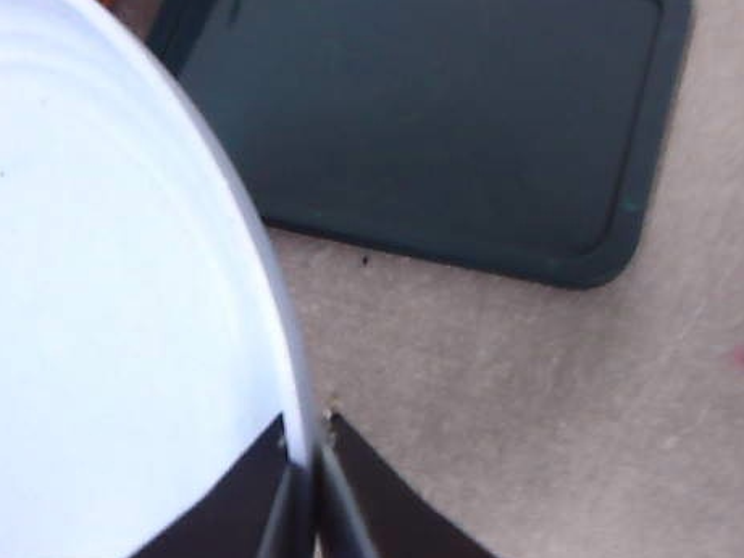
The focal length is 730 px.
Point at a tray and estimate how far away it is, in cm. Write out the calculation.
Position in the image: (425, 91)
Edge pixels: (149, 35), (663, 139)
Span in the image = √((663 - 149)² + (139 - 35)²) = 524 px
True span ≈ 27.6 cm
Distance from the camera = focal length × true span / span in the image = 730 × 27.6 / 524 = 38.5 cm
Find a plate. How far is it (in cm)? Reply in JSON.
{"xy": [23, 278], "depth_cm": 17.7}
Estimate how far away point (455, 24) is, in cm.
36.9
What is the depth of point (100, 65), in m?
0.144
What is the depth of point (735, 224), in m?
0.307
